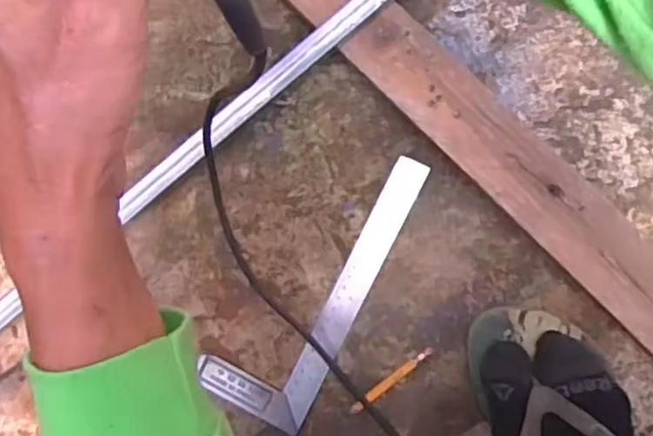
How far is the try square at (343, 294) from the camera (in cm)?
55.4
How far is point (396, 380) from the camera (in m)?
0.54
